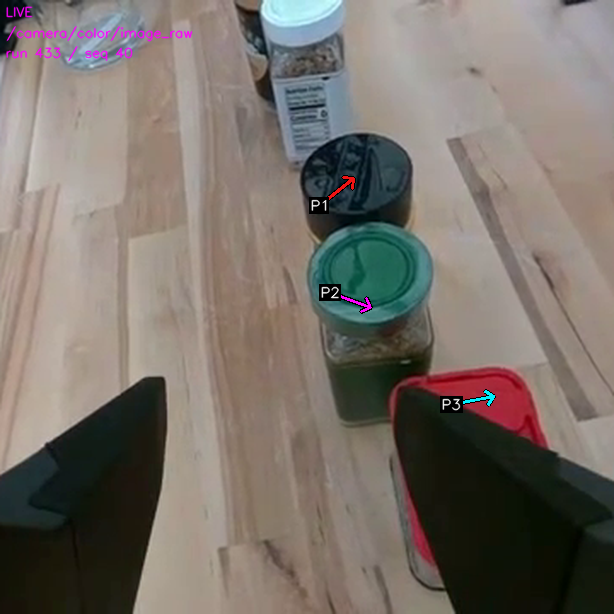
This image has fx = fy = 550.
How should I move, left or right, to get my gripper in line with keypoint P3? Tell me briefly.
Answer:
From what I can see, right.
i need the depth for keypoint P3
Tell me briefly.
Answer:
19.2 cm, roughly.
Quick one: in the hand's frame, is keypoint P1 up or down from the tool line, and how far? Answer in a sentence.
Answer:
It's 2.8 cm up.
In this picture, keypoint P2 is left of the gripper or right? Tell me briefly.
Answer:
Keypoint P2? right.
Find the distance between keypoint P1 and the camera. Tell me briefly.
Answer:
21.9 cm from the camera.
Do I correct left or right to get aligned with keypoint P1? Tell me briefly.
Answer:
Right!
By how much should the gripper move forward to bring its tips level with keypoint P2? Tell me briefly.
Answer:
Approx. 8.6 cm.
